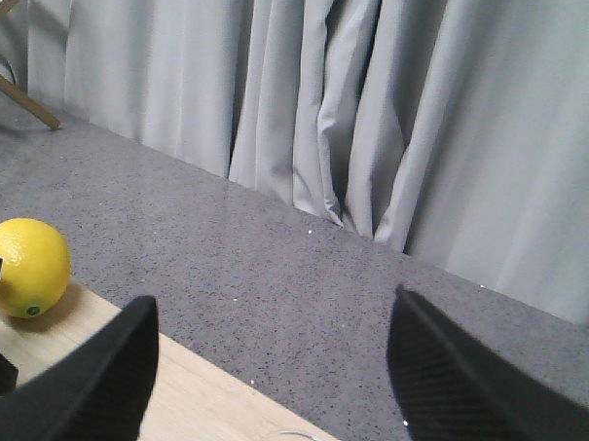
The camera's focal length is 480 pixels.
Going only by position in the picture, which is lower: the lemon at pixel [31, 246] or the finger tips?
the finger tips
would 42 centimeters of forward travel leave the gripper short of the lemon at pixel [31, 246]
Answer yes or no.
no
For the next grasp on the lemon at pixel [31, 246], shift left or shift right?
left
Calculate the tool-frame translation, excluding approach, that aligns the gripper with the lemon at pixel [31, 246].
left by 18.2 centimeters / down by 8.9 centimeters
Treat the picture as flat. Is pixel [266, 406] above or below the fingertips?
below
